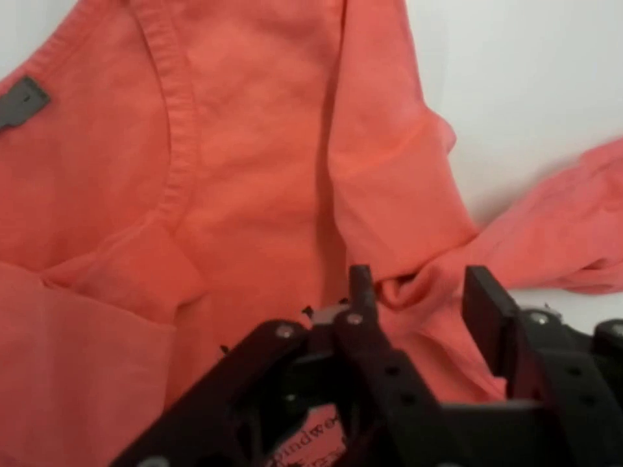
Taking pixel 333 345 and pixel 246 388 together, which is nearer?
pixel 246 388

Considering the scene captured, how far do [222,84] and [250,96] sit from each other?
1.4 cm

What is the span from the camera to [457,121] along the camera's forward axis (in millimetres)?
238

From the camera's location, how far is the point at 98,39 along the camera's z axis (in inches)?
8.33

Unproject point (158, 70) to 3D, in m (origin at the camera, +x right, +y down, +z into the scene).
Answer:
(-0.068, -0.073, 0.215)

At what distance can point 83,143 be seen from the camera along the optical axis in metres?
0.216

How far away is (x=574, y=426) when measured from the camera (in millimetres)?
78

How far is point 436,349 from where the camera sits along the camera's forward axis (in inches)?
9.78

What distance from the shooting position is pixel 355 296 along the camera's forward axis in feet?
0.463

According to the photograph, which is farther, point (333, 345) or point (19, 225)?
point (19, 225)

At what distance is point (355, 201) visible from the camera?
0.209m

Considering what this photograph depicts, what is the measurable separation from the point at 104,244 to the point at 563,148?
0.239 metres

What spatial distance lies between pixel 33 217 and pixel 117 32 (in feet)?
0.297

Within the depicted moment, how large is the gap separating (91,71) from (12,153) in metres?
0.049

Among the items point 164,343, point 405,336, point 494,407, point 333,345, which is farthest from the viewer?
point 405,336

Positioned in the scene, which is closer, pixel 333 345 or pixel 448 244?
pixel 333 345

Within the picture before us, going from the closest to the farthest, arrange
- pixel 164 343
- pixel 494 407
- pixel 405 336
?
pixel 494 407 < pixel 164 343 < pixel 405 336

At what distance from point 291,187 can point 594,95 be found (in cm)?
16.8

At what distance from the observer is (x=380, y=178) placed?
0.211 meters

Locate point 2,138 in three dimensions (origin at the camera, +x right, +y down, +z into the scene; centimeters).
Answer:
(-13.2, -4.1, 20.9)

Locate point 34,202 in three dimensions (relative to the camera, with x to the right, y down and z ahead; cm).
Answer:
(-12.3, -1.4, 21.6)

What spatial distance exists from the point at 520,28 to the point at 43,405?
295mm

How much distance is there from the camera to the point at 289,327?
120 millimetres
